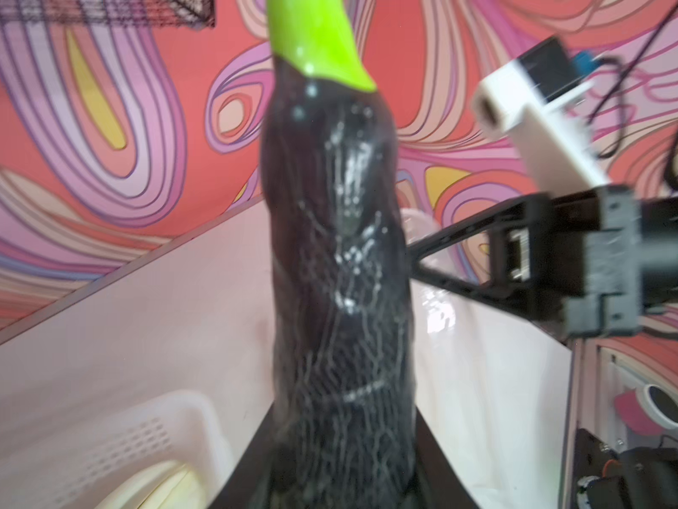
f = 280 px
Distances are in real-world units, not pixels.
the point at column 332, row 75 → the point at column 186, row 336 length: 18.6 inches
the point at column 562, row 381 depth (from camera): 20.7 inches
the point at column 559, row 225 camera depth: 6.0 inches
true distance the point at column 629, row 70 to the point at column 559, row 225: 16.4 inches
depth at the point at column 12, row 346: 15.2 inches
